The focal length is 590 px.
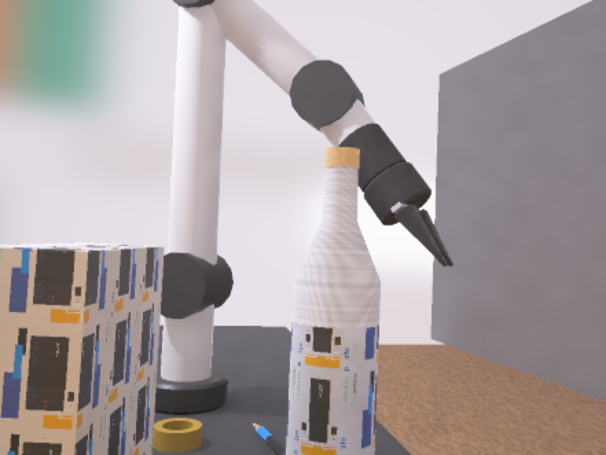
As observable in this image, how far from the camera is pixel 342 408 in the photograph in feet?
1.58

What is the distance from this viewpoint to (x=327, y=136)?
2.495ft

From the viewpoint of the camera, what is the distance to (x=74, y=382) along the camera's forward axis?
311 mm

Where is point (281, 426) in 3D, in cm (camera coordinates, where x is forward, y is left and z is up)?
(70.4, 2.5, -23.2)

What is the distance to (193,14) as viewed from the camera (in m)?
0.76

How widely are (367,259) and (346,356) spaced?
0.08 metres

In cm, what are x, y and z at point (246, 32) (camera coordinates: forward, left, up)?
(76.0, 7.3, 25.3)

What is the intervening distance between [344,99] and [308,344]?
0.35m

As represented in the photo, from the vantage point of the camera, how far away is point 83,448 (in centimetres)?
32.1

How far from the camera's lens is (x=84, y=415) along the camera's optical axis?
320 millimetres

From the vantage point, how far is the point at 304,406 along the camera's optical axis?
1.606 feet

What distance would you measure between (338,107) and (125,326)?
0.44 meters

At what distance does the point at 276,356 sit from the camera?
3.610ft

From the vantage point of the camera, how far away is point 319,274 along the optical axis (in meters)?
0.49

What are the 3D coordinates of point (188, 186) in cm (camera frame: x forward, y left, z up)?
(75.8, 14.5, 5.3)
